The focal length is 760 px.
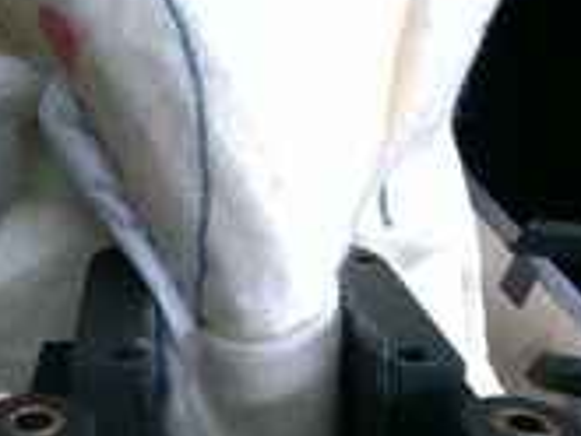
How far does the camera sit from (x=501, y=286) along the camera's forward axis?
0.55 m

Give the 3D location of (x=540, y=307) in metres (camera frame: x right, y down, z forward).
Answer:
(0.171, 0.064, 0.567)

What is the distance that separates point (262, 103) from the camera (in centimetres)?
7.5

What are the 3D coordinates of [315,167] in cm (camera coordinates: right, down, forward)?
(0.2, -0.5, 8.0)

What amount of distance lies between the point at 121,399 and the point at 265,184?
26 mm

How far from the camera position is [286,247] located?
7.9cm

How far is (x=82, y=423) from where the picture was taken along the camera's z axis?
0.07m

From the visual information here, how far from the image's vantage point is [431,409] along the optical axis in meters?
0.08

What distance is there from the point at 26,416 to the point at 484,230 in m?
0.53

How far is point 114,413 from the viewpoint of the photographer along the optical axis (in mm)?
72

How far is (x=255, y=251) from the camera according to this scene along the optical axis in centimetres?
7.8

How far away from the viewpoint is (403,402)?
7.8 centimetres

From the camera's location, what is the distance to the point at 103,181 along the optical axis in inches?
3.10

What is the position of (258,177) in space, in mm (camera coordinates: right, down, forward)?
(-3, -4, 76)
